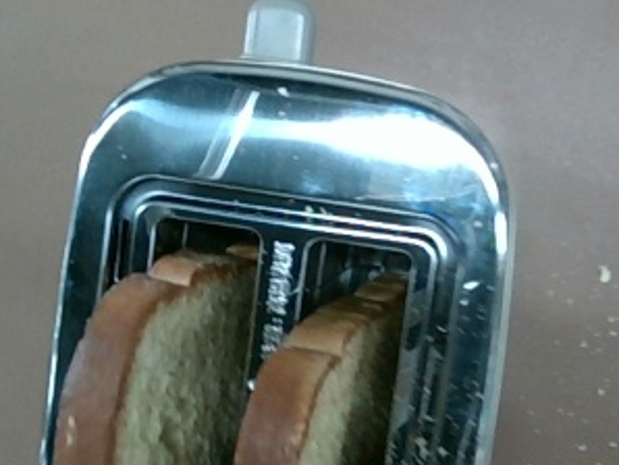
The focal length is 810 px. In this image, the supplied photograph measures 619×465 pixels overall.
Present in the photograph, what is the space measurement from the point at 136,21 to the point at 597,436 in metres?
0.348

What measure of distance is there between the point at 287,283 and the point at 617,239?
0.235 m

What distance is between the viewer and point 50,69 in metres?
0.480

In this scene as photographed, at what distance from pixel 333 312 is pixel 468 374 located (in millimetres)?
52

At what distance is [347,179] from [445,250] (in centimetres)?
4.0

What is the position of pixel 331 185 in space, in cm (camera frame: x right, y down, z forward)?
(0.8, -1.5, 26.9)

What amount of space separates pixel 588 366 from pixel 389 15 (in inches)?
8.88

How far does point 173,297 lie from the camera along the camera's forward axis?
10.35 inches

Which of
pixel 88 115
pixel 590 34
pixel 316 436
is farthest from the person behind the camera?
pixel 88 115

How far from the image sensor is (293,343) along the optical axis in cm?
25.7

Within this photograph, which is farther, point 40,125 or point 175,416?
point 40,125

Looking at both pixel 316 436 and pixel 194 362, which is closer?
pixel 316 436

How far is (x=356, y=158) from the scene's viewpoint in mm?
268

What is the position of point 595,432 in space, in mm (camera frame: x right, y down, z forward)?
(162, 115, 436)

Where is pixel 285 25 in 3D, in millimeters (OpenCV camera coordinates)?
(-8, -81, 326)

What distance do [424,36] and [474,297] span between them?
22.0 centimetres

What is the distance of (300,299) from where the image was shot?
276mm

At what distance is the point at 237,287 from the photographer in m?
0.305

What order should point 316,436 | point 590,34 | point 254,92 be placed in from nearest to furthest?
point 316,436 < point 254,92 < point 590,34

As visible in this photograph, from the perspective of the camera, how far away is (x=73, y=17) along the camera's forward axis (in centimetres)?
47.6

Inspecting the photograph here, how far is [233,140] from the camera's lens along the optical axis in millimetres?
275

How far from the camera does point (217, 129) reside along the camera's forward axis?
0.276 m

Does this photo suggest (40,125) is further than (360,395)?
Yes
